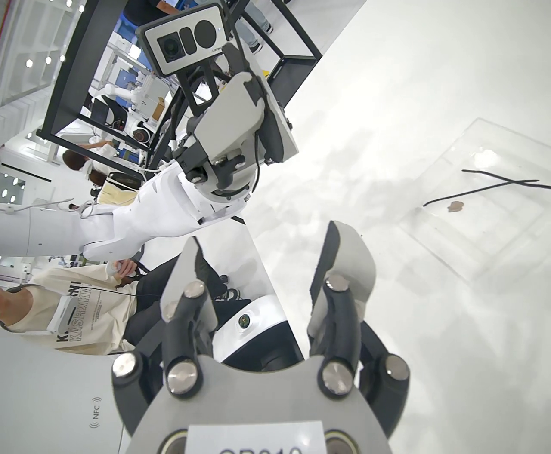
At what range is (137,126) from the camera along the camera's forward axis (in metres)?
1.743

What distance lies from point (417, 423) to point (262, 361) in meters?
0.616

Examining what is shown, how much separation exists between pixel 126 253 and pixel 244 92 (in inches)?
17.01

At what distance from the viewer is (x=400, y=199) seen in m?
0.239

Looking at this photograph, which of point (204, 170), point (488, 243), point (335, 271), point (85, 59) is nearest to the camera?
point (335, 271)

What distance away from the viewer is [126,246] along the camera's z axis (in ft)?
1.268

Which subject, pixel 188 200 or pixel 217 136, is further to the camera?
pixel 188 200

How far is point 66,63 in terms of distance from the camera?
19.73 inches

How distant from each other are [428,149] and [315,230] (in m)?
0.171

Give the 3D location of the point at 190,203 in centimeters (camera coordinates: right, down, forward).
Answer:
(-12.2, -1.3, 30.8)

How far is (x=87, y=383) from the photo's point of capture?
25.4 cm

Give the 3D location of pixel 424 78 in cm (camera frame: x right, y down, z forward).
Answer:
(20.2, -17.8, 26.1)

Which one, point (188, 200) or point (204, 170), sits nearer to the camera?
point (204, 170)

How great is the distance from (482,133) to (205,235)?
5.160ft

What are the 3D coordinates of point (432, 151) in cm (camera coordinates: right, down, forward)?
(18.3, -7.0, 22.9)

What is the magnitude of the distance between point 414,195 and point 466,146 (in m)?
0.071

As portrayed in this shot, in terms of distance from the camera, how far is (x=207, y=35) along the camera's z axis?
0.527 feet

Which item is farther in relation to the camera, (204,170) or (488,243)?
(488,243)

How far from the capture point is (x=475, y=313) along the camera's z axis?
0.162 m

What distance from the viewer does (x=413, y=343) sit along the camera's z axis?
186 millimetres

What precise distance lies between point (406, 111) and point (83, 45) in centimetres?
80.2

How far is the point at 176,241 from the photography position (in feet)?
5.993

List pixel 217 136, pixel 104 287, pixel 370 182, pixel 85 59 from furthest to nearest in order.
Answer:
pixel 104 287
pixel 85 59
pixel 370 182
pixel 217 136
